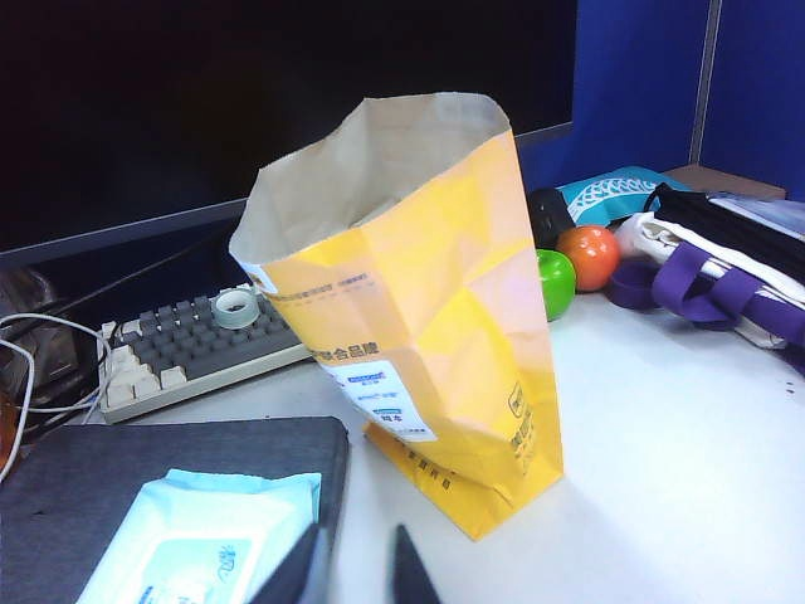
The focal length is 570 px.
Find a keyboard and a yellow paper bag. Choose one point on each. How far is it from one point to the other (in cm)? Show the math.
Keyboard: pixel (174, 355), depth ≈ 58.0 cm
Yellow paper bag: pixel (384, 238), depth ≈ 24.9 cm
Offset across the image ≈ 24.3 cm
Depth offset = 58.0 - 24.9 = 33.1 cm
Straight-line distance = sqrt(offset across the image^2 + depth offset^2) = sqrt(24.3^2 + 33.1^2) = 41.1 cm
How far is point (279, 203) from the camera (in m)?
0.37
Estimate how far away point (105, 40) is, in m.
0.45
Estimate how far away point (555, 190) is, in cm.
75.2
